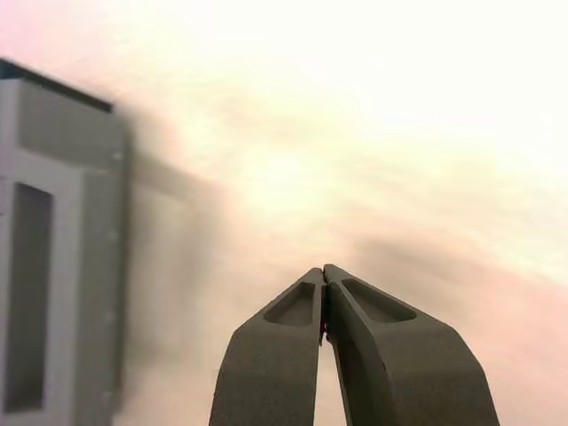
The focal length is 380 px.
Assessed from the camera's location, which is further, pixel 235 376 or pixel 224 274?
pixel 224 274

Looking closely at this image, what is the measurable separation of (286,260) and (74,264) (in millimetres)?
111

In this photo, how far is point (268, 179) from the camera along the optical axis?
0.753ft

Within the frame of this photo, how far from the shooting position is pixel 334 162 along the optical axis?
0.719 feet

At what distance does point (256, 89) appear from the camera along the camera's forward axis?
231mm

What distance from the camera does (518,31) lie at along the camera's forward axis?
195 millimetres

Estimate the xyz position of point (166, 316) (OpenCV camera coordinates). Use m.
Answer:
(-0.075, 0.067, 0.247)

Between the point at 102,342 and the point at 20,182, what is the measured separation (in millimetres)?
79

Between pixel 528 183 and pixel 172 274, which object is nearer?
pixel 528 183

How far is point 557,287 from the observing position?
190 mm

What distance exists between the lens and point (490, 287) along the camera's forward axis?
19.8 cm

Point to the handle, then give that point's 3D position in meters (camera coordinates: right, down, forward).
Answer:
(29,293), at (-0.114, 0.036, 0.175)

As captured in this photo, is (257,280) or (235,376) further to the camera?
(257,280)

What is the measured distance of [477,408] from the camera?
0.224 ft

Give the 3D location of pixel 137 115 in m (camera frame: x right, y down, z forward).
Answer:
(-0.096, -0.064, 0.252)

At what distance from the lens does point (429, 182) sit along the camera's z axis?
20.6 cm

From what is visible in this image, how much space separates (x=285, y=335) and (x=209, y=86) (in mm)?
196

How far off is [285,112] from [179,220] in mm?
95
